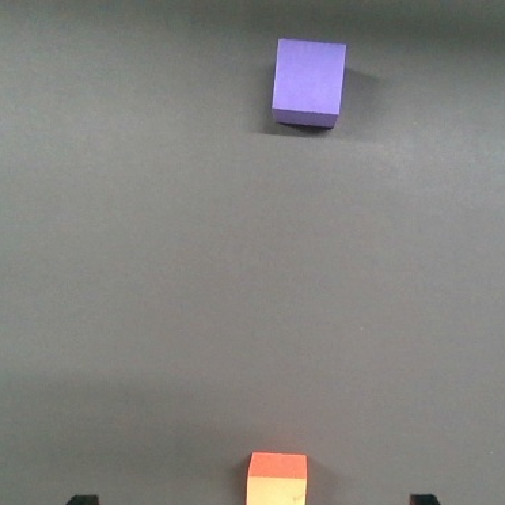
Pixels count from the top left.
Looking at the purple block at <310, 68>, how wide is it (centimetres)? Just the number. 6.0
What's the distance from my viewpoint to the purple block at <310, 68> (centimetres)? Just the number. 46.4
